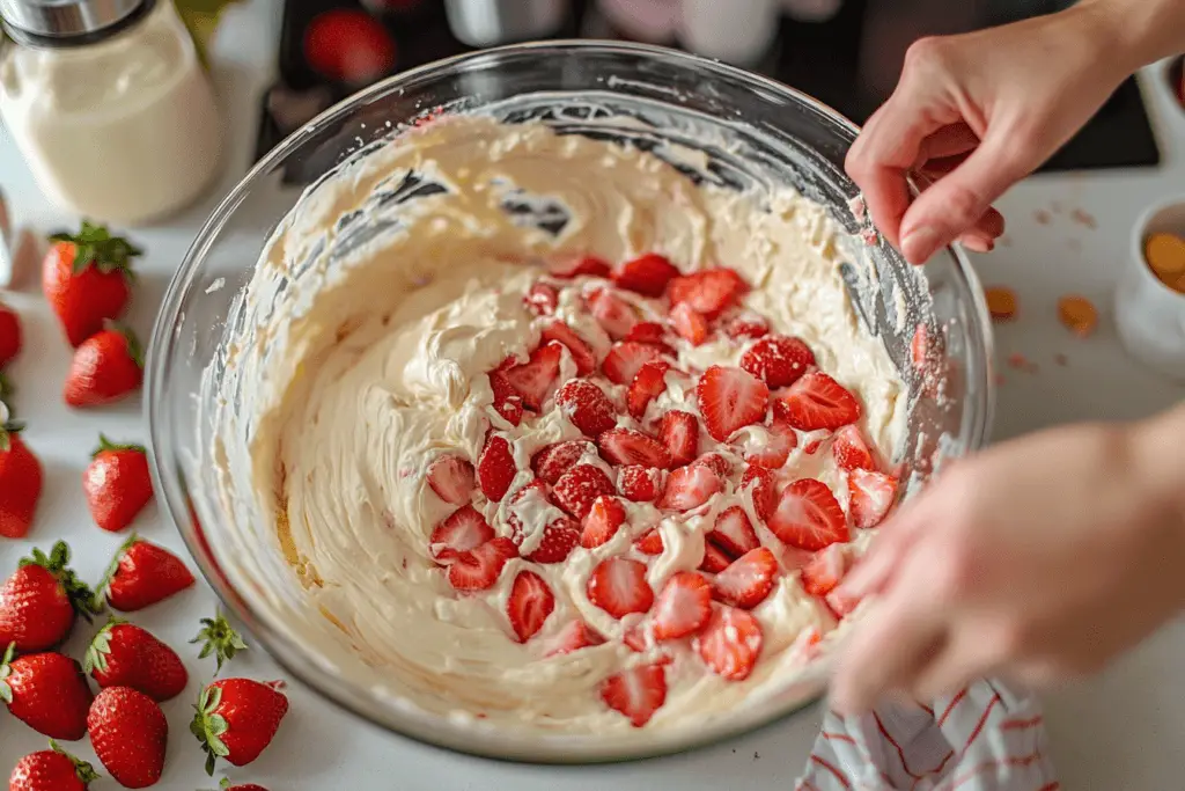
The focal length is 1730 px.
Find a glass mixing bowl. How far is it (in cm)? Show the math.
Location: (573, 107)
Endpoints: (157, 475), (951, 249)
Apparent span = sqrt((951 - 157)**2 + (475 - 249)**2) = 826 px
Actual span ~ 27.7 cm
Depth = focal length * actual span / apparent span = 1730 * 27.7 / 826 = 58.0 cm
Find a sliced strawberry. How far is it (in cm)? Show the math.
Location: (808, 515)
Endpoints: (778, 503), (849, 535)
Apparent span = sqrt((849 - 778)**2 + (535 - 503)**2) = 78 px
Actual span ~ 2.6 cm
Depth = focal length * actual span / apparent span = 1730 * 2.6 / 78 = 57.7 cm
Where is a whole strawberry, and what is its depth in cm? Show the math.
Location: (88, 279)
Endpoints: (74, 345), (98, 226)
Apparent span = sqrt((98 - 74)**2 + (345 - 226)**2) = 121 px
Actual span ~ 4.5 cm
Depth = focal length * actual span / apparent span = 1730 * 4.5 / 121 = 64.3 cm
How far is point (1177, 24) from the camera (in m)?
0.534
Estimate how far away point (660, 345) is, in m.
0.616
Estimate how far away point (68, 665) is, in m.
0.554
